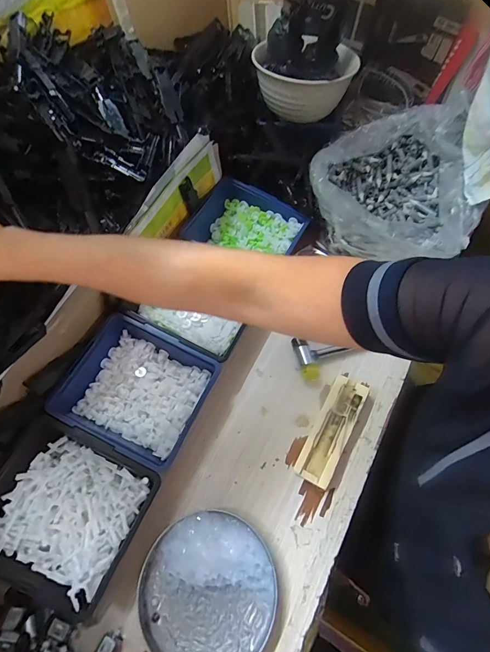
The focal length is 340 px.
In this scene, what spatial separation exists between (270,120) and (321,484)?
1.829 feet

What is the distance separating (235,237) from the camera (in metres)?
0.573

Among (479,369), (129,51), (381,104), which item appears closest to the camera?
(479,369)

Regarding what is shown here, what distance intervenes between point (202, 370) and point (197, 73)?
487 mm

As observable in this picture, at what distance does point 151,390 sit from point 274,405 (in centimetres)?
16.8

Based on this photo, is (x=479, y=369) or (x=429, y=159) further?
(x=429, y=159)

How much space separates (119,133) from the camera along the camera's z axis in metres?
0.461

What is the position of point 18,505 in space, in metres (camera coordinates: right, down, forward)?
(-0.245, 0.195, 0.384)

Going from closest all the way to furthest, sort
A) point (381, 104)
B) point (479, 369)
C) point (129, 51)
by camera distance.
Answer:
point (479, 369)
point (129, 51)
point (381, 104)

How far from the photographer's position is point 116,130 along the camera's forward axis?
1.516ft

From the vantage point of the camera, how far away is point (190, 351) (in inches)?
17.86

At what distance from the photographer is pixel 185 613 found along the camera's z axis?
378 millimetres

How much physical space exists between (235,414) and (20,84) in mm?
497

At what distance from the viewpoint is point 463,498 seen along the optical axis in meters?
0.239

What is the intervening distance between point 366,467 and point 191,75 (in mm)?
649

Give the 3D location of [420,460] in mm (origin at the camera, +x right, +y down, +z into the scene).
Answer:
(147, 112, 284)

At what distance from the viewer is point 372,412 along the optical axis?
457 millimetres

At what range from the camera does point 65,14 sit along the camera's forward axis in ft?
1.683

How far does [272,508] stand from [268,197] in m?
0.455

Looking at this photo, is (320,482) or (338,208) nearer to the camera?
(320,482)

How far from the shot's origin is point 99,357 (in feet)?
1.519

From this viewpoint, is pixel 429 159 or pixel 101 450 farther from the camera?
pixel 429 159

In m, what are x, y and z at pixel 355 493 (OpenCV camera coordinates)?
(0.134, 0.203, 0.413)
